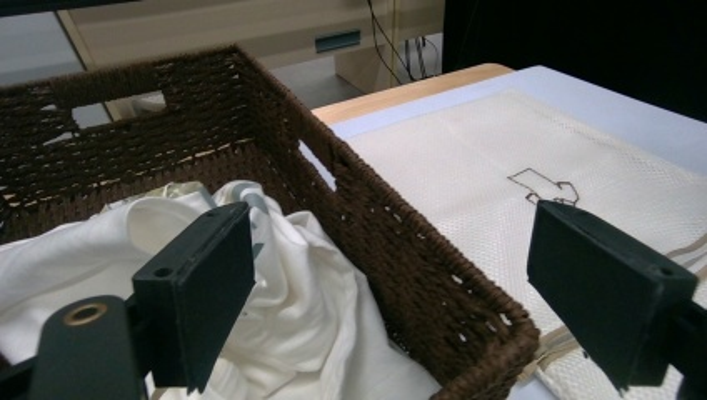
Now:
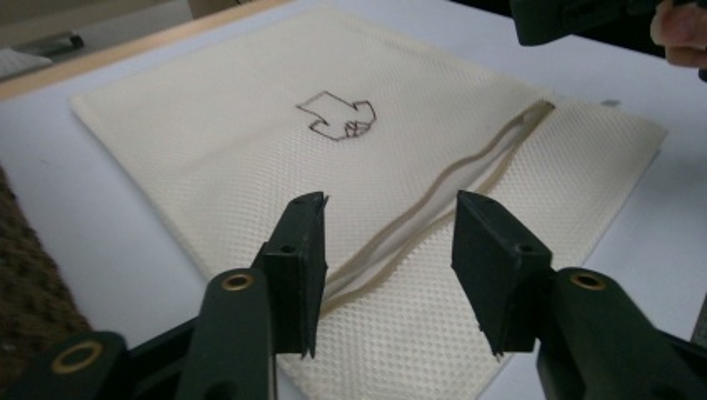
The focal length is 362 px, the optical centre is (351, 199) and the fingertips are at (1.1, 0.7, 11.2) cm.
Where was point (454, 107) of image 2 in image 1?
[653, 199]
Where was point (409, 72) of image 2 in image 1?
[602, 161]
